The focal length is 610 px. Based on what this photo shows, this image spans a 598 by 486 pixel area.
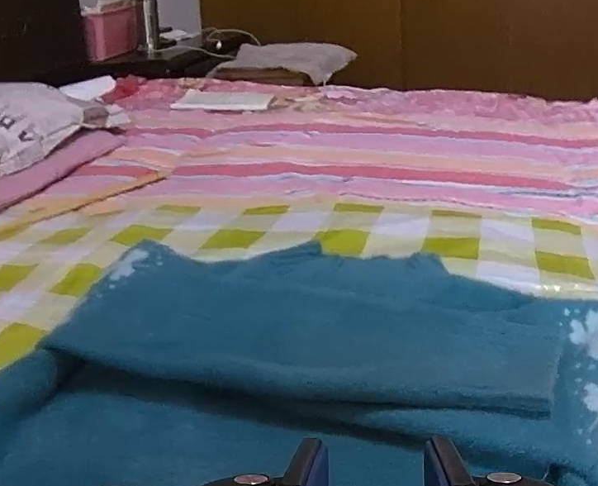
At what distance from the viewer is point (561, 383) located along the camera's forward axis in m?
0.351

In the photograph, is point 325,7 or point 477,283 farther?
point 325,7

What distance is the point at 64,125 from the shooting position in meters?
1.007

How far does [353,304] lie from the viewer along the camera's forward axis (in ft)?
1.483

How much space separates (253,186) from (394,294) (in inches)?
15.43

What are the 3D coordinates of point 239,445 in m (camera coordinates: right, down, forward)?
(-0.037, 0.119, 0.353)

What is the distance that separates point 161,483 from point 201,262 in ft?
0.984

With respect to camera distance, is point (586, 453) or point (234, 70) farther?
point (234, 70)

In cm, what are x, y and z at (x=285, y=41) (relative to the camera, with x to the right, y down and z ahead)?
(-7.1, -83.3, 246.0)

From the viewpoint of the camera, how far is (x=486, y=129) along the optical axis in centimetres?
99.5

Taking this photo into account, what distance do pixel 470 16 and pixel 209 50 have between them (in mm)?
1051

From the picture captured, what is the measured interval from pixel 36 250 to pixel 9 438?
0.346m

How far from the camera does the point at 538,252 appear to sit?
0.583m

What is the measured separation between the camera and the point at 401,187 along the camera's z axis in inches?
30.56

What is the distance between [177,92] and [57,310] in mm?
960

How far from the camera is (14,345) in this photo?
485 millimetres

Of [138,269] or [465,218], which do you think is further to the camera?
[465,218]

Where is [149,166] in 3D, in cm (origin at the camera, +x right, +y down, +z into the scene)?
(-24.5, -12.7, 98.7)

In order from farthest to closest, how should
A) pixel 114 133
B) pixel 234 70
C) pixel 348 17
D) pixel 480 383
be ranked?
pixel 348 17 > pixel 234 70 > pixel 114 133 > pixel 480 383

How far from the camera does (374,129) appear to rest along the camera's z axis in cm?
104.9

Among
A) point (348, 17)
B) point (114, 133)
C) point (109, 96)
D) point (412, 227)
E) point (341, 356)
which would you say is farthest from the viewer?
point (348, 17)

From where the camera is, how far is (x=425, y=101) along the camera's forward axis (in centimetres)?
126.3

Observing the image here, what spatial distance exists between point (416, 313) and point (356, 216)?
10.27 inches
